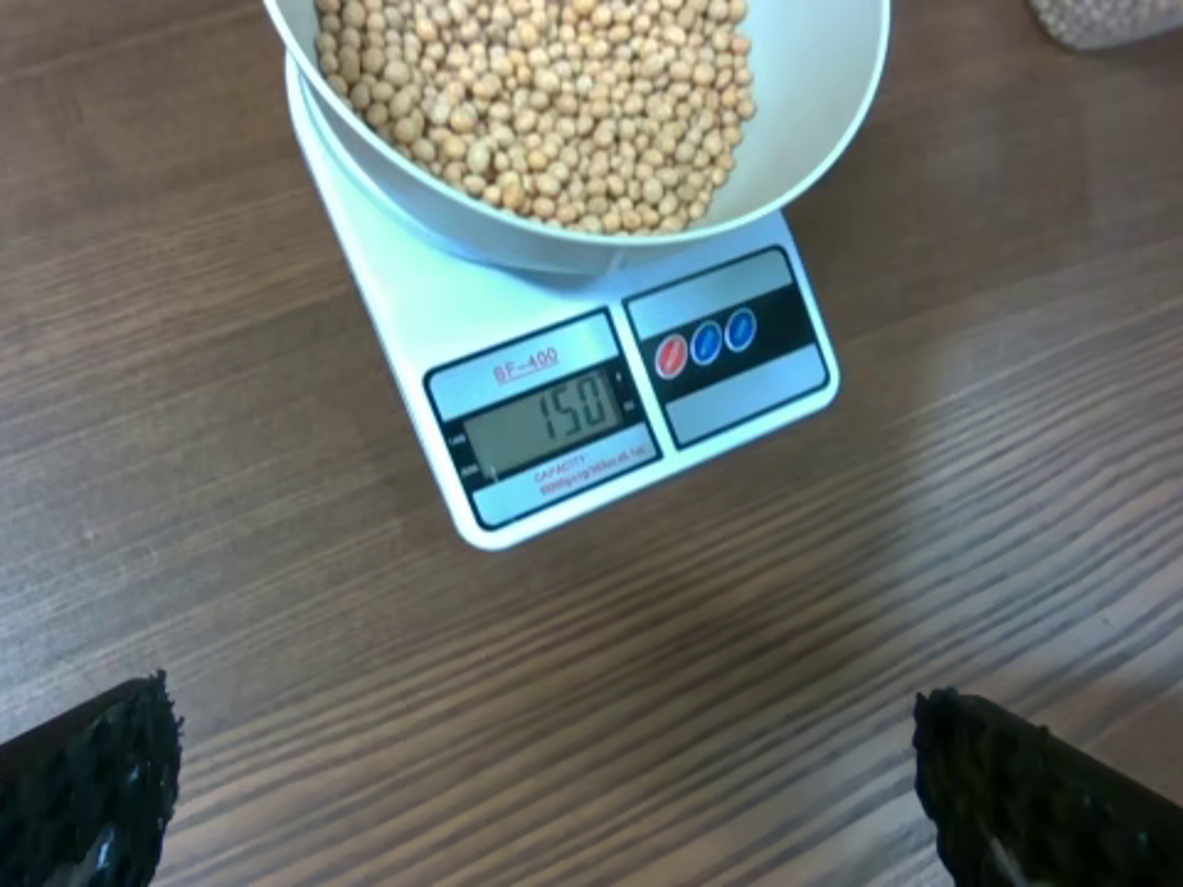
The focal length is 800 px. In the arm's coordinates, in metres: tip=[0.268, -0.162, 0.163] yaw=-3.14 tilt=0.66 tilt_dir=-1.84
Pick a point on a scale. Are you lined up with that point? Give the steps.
Scale: pixel (582, 380)
Where the gripper would land if lowered vertically: (453, 640)
Gap right in the picture: about 0.038 m
Gap up in the picture: about 0.085 m
Picture right, in the arm's axes = (cos(yaw), sin(yaw)) = (cos(-3.14), sin(-3.14)) = (-1.000, -0.002)
Picture up, in the arm's axes = (-sin(yaw), cos(yaw)) = (0.002, -1.000)
Move = gap right * picture right + gap up * picture up = 0.038 * (-1.000, -0.002) + 0.085 * (0.002, -1.000) = (-0.038, -0.085) m
Target = tip + move = (0.268, -0.162) + (-0.038, -0.085) = (0.230, -0.247) m
Distance to move = sqrt((-0.038)^2 + (-0.085)^2) = 0.093 m
Lined up (within 0.02 m)? 0.093 >= 0.02, so no
